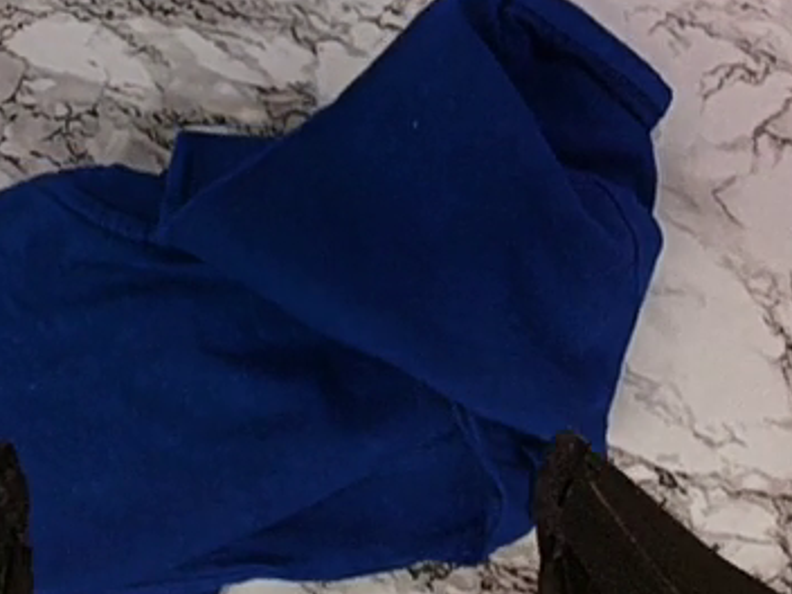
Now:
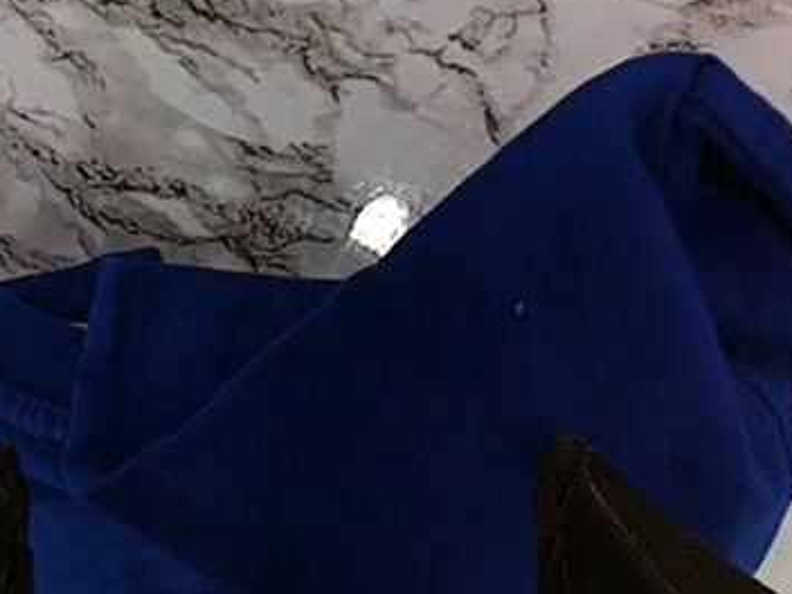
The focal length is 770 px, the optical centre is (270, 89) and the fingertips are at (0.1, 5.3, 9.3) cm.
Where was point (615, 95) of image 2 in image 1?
[456, 1]
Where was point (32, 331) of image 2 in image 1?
[129, 184]
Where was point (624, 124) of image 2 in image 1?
[463, 16]
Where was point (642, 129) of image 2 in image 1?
[476, 18]
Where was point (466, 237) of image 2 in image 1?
[377, 90]
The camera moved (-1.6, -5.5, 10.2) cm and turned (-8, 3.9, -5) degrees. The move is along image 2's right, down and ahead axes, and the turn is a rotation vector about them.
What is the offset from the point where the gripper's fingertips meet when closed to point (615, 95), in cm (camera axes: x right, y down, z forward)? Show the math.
Same point in image 1: (456, 1)
Lens distortion: too large to triangulate
Depth ≈ 12.2 cm
Right of the camera ≈ 5.9 cm
Down from the camera ≈ 0.1 cm
Offset = (right, down, depth) − fingertips = (5.9, 0.1, 12.2) − (0.1, 5.3, 9.3) = (5.8, -5.2, 2.9) cm
Between the fingers? no
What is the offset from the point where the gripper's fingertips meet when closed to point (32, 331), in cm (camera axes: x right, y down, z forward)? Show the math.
Same point in image 1: (129, 184)
Lens distortion: large, but it has little effect on this depth
Corrected for the turn = (129, 184) rotated by (8, -3.9, 5) degrees = (72, 62)
Disparity in y = 62 − 331 = -269 px
Pixels from centre = 62 − 89 = -27 px
Depth = (focal length × move down − pixels from centre × move ahead) ÷ disparity = (770 × (-5.5) − (-27) × 10.2) ÷ (-269) = (-4235 − (-275.4)) ÷ (-269) = -3959.6 ÷ (-269) = 14.7 cm
Right of the camera ≈ -4.9 cm
Down from the camera ≈ 5.0 cm
Offset = (right, down, depth) − fingertips = (-4.9, 5.0, 14.7) − (0.1, 5.3, 9.3) = (-5.0, -0.3, 5.4) cm
Between the fingers? no
